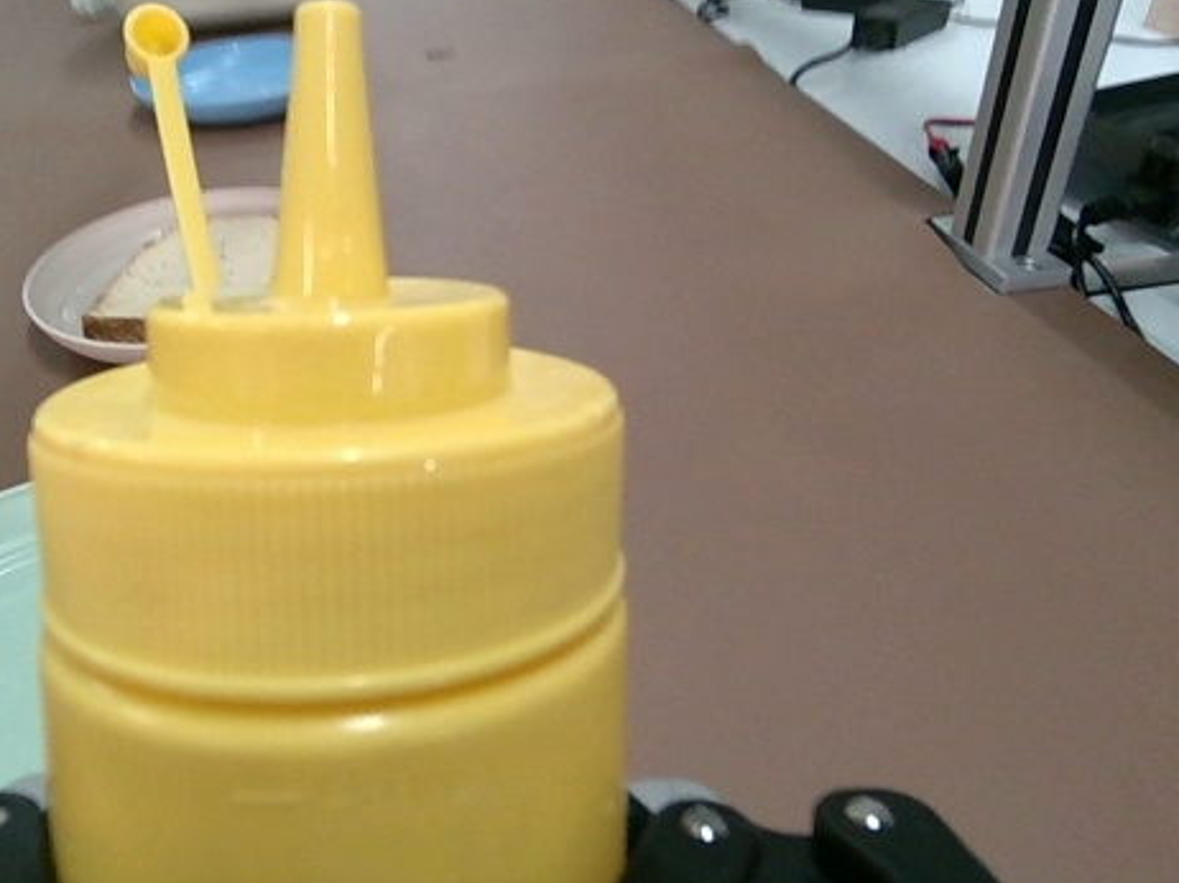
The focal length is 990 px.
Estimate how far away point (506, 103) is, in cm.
85.1
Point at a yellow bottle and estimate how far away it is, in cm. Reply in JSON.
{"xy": [333, 606], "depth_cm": 7.6}
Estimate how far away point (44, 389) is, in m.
0.518
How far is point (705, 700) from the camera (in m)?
0.330
